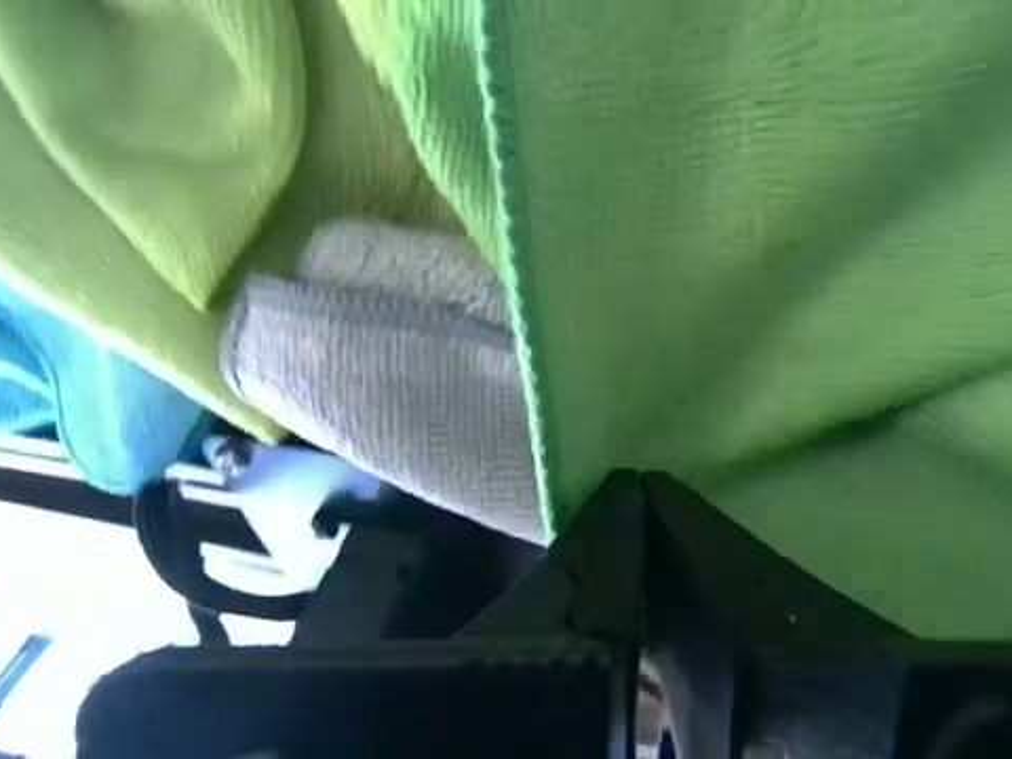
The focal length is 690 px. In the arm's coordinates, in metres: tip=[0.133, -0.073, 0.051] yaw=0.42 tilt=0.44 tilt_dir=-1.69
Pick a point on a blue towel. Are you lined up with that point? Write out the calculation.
Blue towel: pixel (7, 370)
Where the gripper would land: (687, 339)
Error right in the picture ≈ -0.201 m
Error up in the picture ≈ -0.043 m
Picture right, in the arm's axes = (cos(yaw), sin(yaw)) = (cos(0.42), sin(0.42)) = (0.913, 0.408)
Picture up, in the arm's axes = (-sin(yaw), cos(yaw)) = (-0.408, 0.913)
Move = error right × picture right + error up × picture up = -0.201 × (0.913, 0.408) + (-0.043) × (-0.408, 0.913) = (-0.166, -0.121) m
New position = tip + move = (0.133, -0.073) + (-0.166, -0.121) = (-0.033, -0.194) m
Length of the move = √((-0.166)² + (-0.121)²) = 0.205 m
Lined up (within 0.02 m)? 0.205 ≥ 0.02, so no
